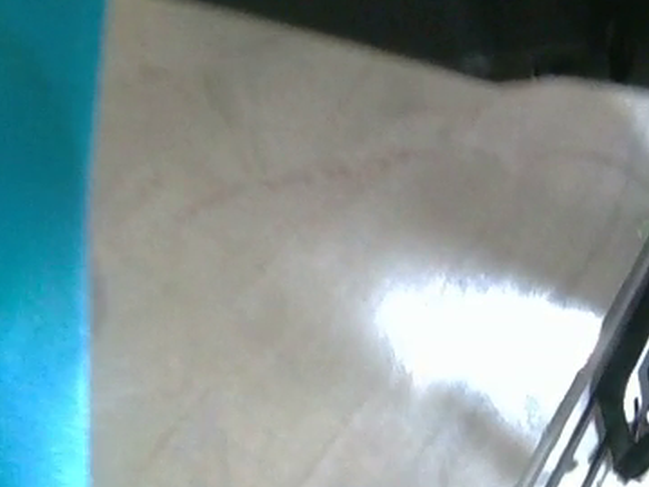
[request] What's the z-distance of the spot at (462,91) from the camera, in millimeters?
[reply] 184 millimeters
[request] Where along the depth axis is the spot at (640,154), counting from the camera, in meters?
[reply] 0.290 meters
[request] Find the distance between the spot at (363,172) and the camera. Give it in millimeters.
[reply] 158 millimeters
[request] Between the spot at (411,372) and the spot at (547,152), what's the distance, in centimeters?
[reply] 8.9 centimeters
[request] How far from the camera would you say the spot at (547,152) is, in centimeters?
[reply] 22.5 centimeters
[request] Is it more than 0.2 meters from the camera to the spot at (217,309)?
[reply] No
